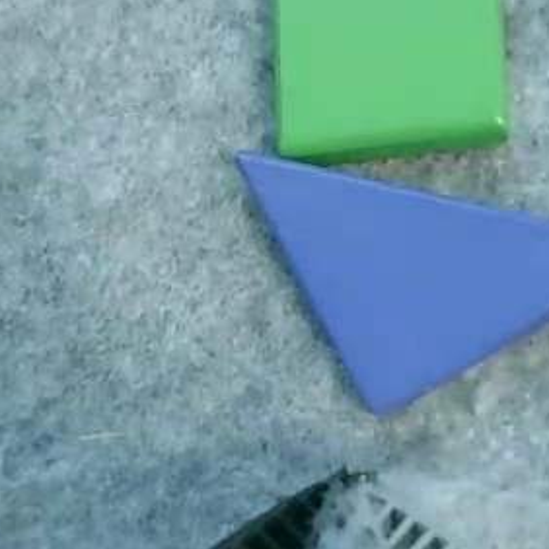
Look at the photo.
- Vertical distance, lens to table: 13.3 cm.
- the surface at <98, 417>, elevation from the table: 0.0 cm.
